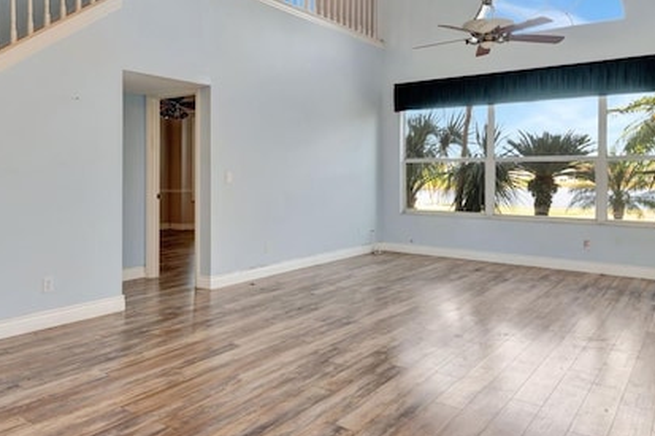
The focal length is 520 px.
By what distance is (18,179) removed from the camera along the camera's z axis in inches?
146

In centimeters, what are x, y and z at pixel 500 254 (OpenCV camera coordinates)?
(231, 47, 706)

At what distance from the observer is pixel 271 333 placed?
3.94m

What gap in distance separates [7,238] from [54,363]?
3.44ft

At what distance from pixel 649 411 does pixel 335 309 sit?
2.45 metres

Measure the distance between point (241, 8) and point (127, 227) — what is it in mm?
2724

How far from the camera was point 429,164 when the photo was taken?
7656 mm

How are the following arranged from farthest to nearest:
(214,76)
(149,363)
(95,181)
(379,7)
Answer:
(379,7), (214,76), (95,181), (149,363)

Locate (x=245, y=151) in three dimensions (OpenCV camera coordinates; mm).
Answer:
(-916, -746, 5640)

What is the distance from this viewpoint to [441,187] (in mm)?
7552

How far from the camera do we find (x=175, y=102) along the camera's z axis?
9015 mm

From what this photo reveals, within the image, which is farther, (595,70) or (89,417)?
(595,70)

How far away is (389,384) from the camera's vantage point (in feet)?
10.0

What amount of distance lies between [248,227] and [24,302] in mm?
2430

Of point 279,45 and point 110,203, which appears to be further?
point 279,45

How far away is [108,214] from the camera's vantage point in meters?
4.34

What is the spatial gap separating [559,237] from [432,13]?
351 centimetres

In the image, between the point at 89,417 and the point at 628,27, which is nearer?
the point at 89,417

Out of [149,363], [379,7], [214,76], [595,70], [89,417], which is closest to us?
[89,417]

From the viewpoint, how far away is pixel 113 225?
4394mm

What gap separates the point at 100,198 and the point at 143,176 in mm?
1611

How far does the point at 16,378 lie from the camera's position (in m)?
3.04

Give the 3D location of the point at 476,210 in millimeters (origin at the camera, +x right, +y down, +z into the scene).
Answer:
(2072, -129, 7281)
